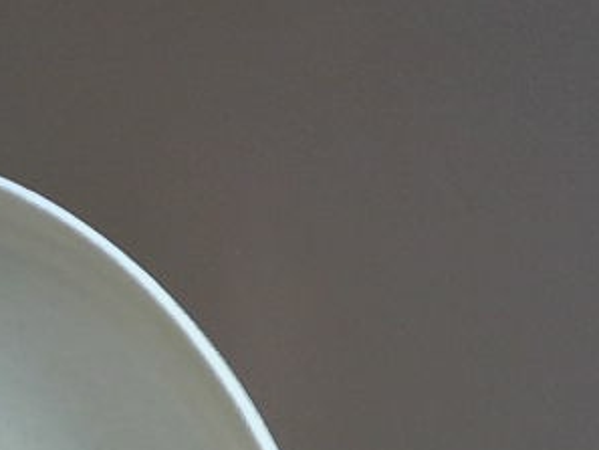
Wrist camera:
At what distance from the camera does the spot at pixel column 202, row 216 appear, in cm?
33.3 centimetres
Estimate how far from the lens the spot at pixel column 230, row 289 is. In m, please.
0.333 metres
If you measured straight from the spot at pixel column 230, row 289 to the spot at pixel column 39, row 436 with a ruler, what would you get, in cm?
15.4 centimetres
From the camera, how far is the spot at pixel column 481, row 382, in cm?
31.7 centimetres
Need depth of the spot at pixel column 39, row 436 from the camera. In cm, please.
18.3 centimetres
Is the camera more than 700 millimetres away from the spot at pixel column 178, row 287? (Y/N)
N
